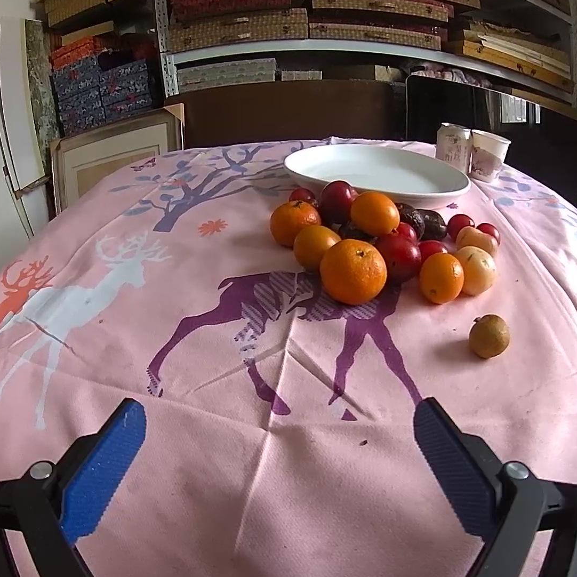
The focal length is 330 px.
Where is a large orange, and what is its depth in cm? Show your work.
Pixel: (353, 271)
Opposite edges: (324, 288), (381, 255)
Span in pixels = √((381 − 324)² + (288 − 255)²) = 66 px
Actual span ≈ 4.5 cm
Distance from the camera = focal length × actual span / span in pixels = 330 × 4.5 / 66 = 22.5 cm
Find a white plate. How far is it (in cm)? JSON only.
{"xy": [424, 182], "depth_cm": 43.2}
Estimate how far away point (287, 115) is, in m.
1.100
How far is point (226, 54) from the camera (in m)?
0.963
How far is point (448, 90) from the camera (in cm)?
90.0
